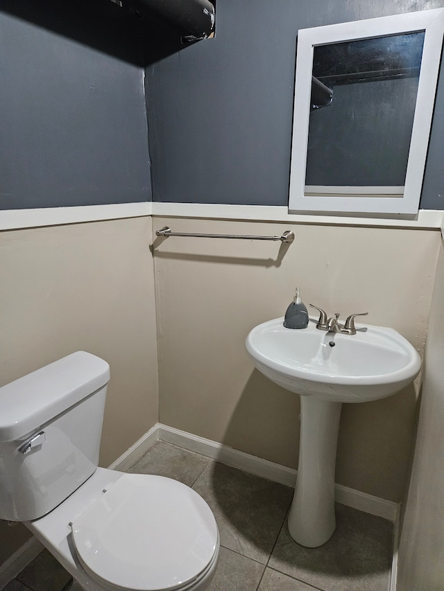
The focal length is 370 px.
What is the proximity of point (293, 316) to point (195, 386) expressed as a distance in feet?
2.31

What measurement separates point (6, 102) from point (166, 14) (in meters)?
0.64

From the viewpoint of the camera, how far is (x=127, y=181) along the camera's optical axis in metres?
1.58

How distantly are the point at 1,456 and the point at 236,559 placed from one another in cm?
96

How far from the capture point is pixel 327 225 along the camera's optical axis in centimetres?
141

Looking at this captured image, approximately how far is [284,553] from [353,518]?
36 centimetres

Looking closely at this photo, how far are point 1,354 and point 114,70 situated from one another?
113cm

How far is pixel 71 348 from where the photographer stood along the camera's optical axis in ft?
4.67

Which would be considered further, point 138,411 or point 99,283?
point 138,411

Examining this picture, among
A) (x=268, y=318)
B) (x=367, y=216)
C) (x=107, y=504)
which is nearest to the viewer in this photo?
(x=107, y=504)

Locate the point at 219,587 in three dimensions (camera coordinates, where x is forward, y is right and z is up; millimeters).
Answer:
(1309, -9, -1035)

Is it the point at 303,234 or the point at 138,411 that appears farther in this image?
the point at 138,411

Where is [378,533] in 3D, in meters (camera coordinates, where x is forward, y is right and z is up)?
(1.51, 0.64, -0.97)

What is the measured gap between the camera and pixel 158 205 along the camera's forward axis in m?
1.72

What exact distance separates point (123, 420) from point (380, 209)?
4.70 ft

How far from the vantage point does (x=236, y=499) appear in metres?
1.67

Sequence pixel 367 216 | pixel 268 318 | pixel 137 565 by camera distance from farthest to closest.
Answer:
pixel 268 318
pixel 367 216
pixel 137 565

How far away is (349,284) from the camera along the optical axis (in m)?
1.42

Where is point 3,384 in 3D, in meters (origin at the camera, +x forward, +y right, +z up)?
(1.19, -0.71, -0.29)

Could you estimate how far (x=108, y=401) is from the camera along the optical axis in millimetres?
1633

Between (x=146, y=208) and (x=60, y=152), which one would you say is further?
(x=146, y=208)

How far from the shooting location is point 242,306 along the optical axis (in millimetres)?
1646

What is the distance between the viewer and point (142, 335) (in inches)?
70.4
